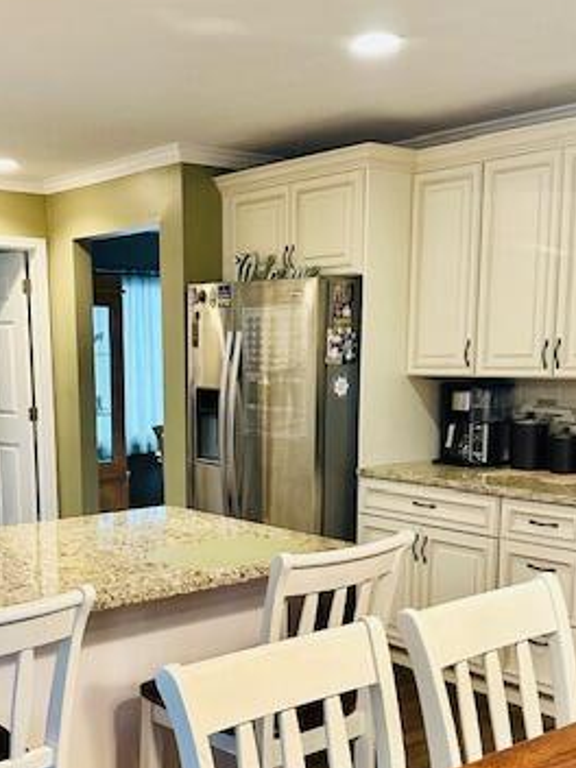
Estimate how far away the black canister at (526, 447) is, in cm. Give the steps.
Edge pixels: (528, 418), (528, 470)
Actual span ≈ 22.7 cm
Span in the image = 470 - 418 = 52 px
Focal length ≈ 960 px
Distance from the camera = focal length · actual span / span in the image = 960 · 22.7 / 52 = 419.1 cm
